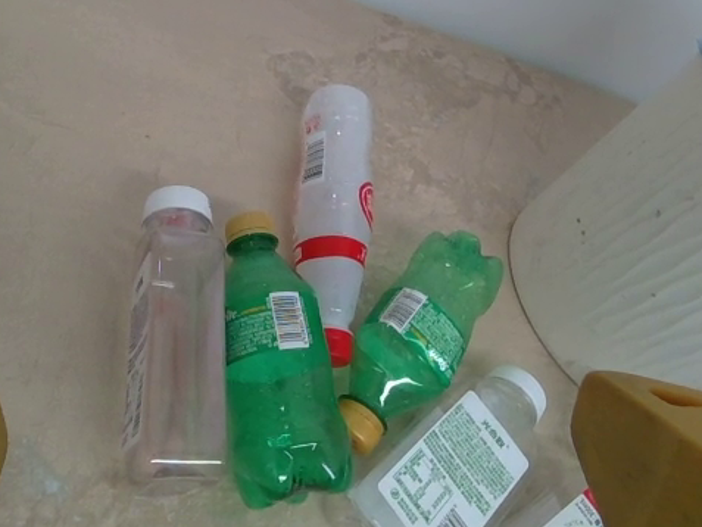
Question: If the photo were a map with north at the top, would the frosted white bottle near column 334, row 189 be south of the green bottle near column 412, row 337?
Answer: No.

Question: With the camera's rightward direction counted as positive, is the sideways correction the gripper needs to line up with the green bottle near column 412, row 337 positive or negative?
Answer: Positive.

